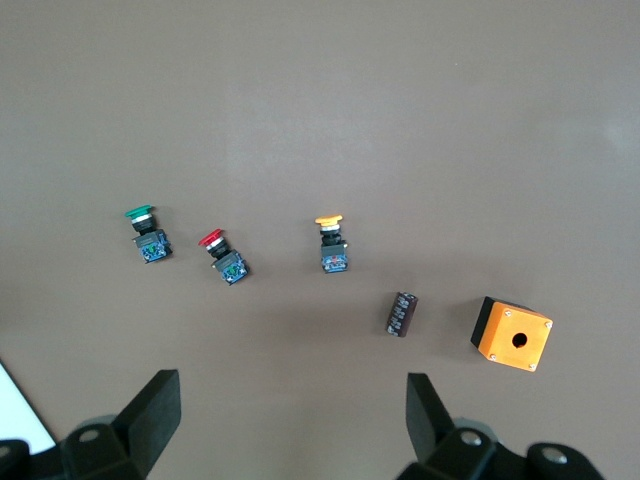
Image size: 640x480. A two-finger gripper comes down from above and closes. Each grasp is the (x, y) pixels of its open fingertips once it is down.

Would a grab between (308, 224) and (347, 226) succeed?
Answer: Yes

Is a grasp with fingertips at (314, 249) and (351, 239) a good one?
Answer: Yes

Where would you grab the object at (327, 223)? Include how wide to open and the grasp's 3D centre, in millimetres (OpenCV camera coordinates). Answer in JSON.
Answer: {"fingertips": [[314, 245], [351, 240]], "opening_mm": 55, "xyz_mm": [15, 2, 569]}

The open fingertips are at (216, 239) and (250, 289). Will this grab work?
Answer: No

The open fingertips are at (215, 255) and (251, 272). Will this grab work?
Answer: No

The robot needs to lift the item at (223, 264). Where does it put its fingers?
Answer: [[206, 232], [244, 279]]

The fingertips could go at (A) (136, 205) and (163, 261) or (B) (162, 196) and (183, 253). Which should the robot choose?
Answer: A

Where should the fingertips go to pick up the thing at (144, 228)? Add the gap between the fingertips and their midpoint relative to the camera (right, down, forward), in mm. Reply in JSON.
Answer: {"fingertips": [[140, 203], [160, 262]], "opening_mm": 90, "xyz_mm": [-253, -12, 567]}

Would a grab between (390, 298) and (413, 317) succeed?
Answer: Yes

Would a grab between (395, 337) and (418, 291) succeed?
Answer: Yes

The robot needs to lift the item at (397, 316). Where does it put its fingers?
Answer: [[385, 307], [415, 317]]

